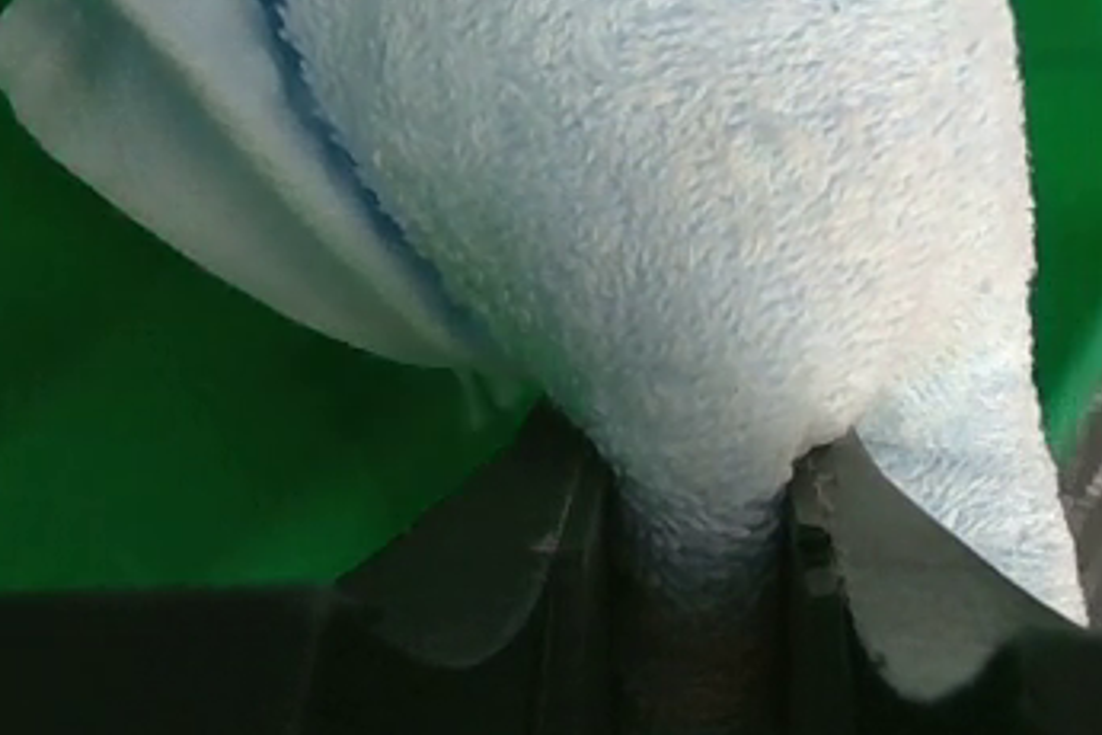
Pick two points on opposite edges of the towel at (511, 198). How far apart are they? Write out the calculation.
Real size: about 8.7 cm
Edges: (182, 249), (1019, 120)
Size in the image = sqrt((1019 - 182)^2 + (249 - 120)^2) = 847 px
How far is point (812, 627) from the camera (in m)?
0.083
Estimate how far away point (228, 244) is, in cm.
12.8
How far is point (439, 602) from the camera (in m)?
0.080
